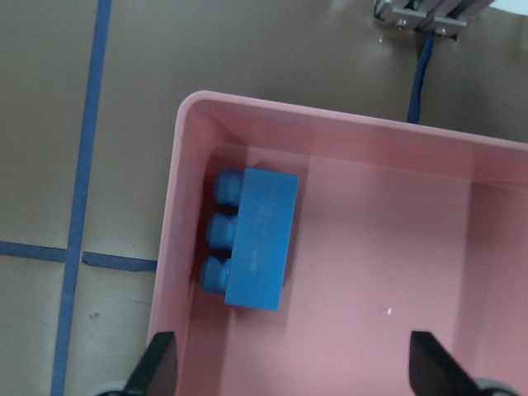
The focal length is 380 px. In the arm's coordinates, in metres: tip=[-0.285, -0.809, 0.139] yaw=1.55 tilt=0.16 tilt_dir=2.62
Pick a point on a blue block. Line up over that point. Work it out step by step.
Blue block: at (256, 235)
Where the gripper would land: (274, 287)
Offset right in the image ≈ -0.012 m
Offset up in the image ≈ 0.036 m
Image right, in the arm's axes = (cos(yaw), sin(yaw)) = (cos(1.55), sin(1.55)) = (0.021, 1.000)
Image up, in the arm's axes = (-sin(yaw), cos(yaw)) = (-1.000, 0.021)
Move = offset right × image right + offset up × image up = -0.012 × (0.021, 1.000) + 0.036 × (-1.000, 0.021) = (-0.036, -0.011) m
Target = tip + move = (-0.285, -0.809) + (-0.036, -0.011) = (-0.321, -0.820) m
Length of the move = √((-0.036)² + (-0.011)²) = 0.038 m
Lined up to begin with (within 0.02 m)? 0.038 ≥ 0.02, so no
